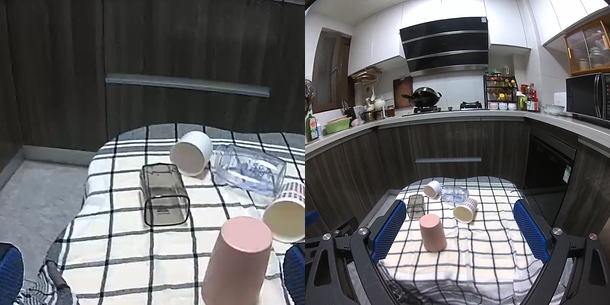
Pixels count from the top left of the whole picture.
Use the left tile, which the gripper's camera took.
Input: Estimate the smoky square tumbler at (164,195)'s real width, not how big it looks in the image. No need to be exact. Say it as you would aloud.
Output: six centimetres
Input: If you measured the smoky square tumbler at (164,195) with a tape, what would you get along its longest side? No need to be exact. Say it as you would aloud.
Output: ten centimetres
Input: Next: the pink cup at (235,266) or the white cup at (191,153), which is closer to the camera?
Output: the pink cup
